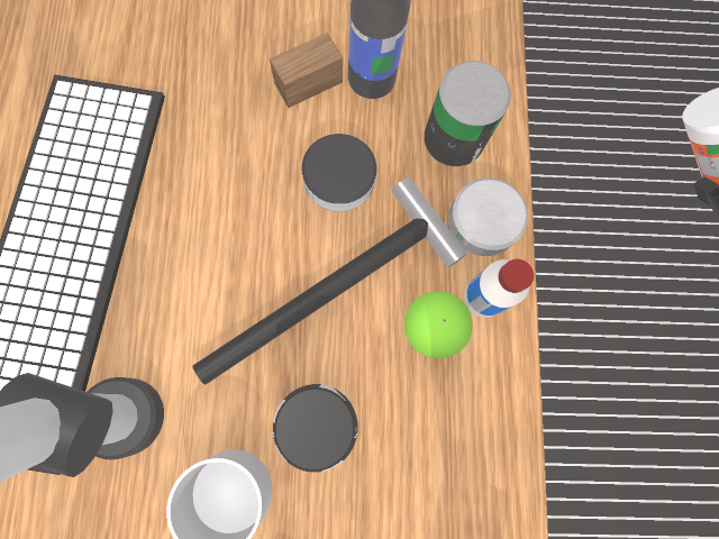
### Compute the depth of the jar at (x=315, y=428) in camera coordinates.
Approximately 45.6 cm

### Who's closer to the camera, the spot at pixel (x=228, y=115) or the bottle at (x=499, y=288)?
The bottle at (x=499, y=288)

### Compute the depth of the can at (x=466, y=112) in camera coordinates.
Approximately 55.0 cm

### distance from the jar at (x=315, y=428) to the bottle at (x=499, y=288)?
Approximately 21.6 cm

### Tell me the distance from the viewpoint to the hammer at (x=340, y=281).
Approximately 59.1 cm

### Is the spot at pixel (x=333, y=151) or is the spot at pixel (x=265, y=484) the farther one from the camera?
The spot at pixel (x=333, y=151)

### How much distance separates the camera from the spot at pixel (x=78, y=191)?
Approximately 61.0 cm

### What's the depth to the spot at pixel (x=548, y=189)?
Approximately 143.0 cm

